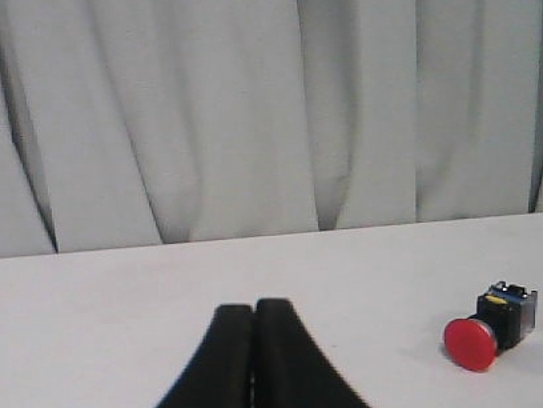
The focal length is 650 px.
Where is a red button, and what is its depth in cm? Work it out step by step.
Position in the image: (467, 338)
Edge pixels: (445, 344), (495, 344)
Apparent size = 495 - 445 = 50 px
Physical size ≈ 3.7 cm
Distance = focal length · physical size / apparent size = 650 · 3.7 / 50 = 48.1 cm
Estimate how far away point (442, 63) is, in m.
0.634
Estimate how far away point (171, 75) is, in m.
0.636
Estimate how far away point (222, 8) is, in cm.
60.3
